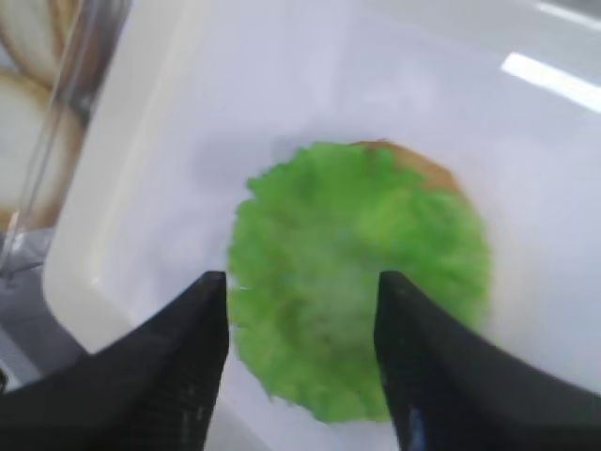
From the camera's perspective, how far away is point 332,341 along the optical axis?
0.192 metres

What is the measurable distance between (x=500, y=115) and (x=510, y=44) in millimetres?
26

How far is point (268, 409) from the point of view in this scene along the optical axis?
235mm

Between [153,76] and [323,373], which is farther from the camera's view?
[153,76]

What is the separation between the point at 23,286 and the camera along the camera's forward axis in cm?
27.3

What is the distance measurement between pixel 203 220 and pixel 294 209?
0.073 m

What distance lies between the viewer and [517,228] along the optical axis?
0.577 feet

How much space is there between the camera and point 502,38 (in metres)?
0.174

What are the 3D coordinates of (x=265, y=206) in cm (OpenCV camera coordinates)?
(-1.7, -0.2, 20.5)

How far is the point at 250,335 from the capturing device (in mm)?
212

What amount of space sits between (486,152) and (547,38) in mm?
44

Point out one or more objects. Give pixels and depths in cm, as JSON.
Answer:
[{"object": "hamburger", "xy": [418, 164], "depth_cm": 17.3}]

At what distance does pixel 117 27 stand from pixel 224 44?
0.188 ft

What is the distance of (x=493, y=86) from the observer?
17.6 centimetres

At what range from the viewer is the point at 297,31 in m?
0.215

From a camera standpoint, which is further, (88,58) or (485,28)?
(88,58)

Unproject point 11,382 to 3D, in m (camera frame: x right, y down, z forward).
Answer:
(-0.262, 0.154, 0.415)

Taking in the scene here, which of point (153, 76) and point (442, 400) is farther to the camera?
point (153, 76)
